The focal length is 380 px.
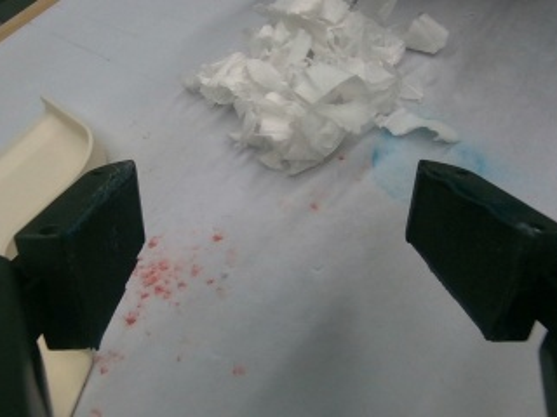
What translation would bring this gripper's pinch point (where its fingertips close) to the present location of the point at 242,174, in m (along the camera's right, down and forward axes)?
(-0.016, -0.012, 0.080)

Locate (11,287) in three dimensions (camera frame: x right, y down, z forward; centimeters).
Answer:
(-4.7, 1.4, 6.4)

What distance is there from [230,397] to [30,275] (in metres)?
0.088

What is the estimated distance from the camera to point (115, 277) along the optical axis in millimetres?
89

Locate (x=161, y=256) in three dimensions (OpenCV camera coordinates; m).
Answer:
(-0.054, 0.022, 0.171)

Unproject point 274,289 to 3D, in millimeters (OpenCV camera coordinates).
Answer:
(-2, 32, 152)

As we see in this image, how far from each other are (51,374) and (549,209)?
8.01 inches

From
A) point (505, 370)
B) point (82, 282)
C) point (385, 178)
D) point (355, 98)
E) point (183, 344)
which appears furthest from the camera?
point (355, 98)

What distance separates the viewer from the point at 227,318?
14.9 cm

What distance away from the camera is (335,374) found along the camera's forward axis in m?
0.131

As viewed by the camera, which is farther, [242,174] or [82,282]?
[242,174]

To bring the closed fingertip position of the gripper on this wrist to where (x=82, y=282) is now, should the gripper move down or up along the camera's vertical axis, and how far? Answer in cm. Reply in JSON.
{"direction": "down", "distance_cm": 1.9}

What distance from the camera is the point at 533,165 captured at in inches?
6.25

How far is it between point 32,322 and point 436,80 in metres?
0.199

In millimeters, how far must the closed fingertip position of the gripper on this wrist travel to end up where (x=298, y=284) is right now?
56

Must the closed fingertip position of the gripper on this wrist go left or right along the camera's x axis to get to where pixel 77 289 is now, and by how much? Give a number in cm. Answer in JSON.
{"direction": "left", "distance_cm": 3.8}

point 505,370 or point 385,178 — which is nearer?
point 505,370

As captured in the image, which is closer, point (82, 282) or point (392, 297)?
point (82, 282)

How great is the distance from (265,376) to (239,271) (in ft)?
0.141

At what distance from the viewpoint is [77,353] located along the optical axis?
0.149 meters

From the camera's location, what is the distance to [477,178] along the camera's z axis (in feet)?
0.322

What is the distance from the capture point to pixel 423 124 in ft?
0.593

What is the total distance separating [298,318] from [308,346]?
0.036 feet

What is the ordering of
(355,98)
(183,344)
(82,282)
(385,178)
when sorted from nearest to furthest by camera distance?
(82,282) → (183,344) → (385,178) → (355,98)

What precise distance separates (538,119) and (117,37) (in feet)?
0.950

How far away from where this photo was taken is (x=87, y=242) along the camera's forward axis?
76 millimetres

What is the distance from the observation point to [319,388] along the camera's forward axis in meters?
0.129
